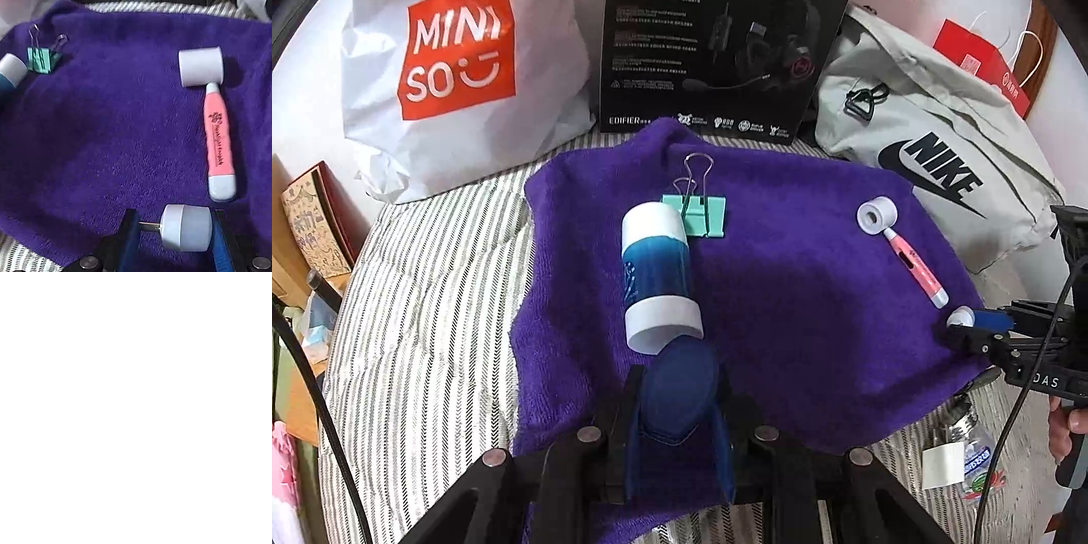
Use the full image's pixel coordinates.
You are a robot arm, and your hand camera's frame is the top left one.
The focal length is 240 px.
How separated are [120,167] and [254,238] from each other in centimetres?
10.1

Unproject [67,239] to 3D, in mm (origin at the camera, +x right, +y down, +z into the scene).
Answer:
(-47, 67, 148)

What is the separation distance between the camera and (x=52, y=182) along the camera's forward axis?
178 millimetres

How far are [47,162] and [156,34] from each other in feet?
0.484

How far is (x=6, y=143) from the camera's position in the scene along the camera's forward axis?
0.215 metres

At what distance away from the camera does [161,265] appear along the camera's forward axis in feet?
0.416

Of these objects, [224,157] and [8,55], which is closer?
[224,157]

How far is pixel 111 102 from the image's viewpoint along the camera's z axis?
202 mm

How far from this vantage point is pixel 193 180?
0.150m

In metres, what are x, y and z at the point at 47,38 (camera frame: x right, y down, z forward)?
(-0.111, -0.119, 0.267)

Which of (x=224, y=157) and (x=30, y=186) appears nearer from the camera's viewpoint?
(x=224, y=157)

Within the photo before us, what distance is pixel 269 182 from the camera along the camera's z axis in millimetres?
111

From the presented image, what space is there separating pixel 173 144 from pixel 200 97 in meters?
0.044

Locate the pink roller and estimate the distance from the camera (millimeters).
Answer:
(218, 134), 148 millimeters

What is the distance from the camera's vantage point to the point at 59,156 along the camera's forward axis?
0.189 meters

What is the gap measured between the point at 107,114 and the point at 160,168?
6.5cm

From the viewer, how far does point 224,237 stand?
3.29 inches

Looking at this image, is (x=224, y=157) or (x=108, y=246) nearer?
(x=108, y=246)
